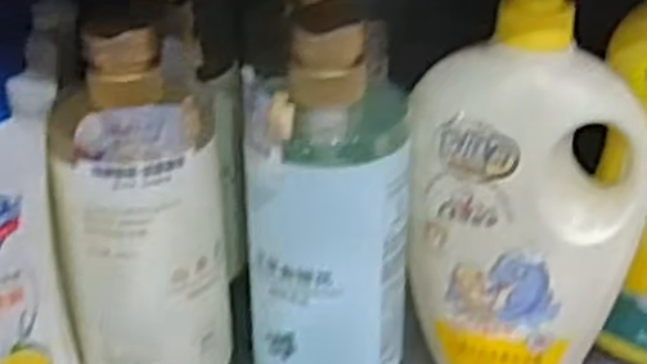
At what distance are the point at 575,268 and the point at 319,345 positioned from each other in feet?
0.44

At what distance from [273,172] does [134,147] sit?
65mm

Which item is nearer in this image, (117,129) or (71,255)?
(117,129)

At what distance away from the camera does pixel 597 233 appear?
1.530 ft

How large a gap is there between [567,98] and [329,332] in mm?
165

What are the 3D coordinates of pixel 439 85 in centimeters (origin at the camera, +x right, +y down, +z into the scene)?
(5.8, -4.8, 47.1)

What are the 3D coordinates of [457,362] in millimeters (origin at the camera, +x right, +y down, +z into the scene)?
(73, 98, 524)

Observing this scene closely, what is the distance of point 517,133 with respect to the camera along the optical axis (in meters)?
0.46

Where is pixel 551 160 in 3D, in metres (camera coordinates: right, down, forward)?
(0.110, -0.011, 0.458)

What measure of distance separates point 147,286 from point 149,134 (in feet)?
0.28

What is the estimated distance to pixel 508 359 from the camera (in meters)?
0.51

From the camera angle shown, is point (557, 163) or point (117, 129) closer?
point (117, 129)

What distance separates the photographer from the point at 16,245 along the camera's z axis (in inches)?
17.53

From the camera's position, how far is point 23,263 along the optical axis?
1.484 ft

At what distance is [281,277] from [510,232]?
11.5 cm

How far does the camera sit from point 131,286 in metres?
0.47

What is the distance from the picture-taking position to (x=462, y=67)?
468 mm

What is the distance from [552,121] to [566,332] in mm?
118

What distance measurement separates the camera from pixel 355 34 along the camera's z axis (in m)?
0.44

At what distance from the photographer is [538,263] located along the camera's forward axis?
475mm

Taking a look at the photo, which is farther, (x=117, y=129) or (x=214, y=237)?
(x=214, y=237)
